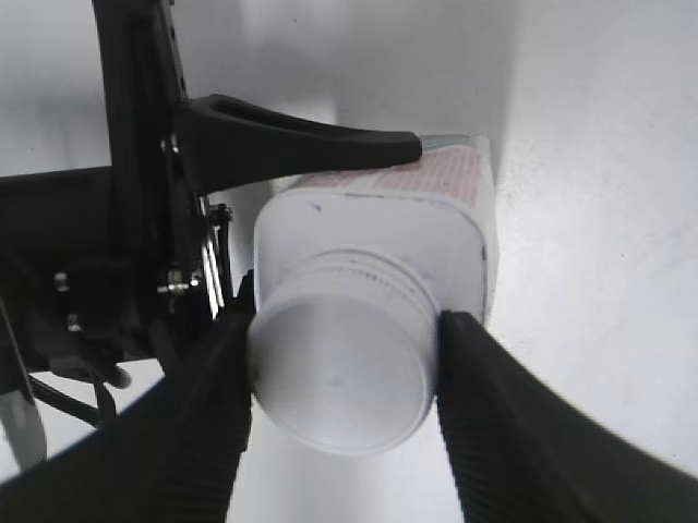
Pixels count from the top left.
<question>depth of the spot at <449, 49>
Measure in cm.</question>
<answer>Approx. 18.6cm.</answer>
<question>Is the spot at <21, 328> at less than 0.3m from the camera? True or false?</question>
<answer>True.</answer>
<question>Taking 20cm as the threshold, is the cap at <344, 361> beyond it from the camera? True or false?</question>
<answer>False.</answer>
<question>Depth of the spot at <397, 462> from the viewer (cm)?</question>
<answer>Approx. 27.2cm.</answer>
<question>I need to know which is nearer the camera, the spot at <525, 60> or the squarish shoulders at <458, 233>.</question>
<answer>The squarish shoulders at <458, 233>.</answer>
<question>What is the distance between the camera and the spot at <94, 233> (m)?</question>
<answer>Approx. 0.144m.</answer>
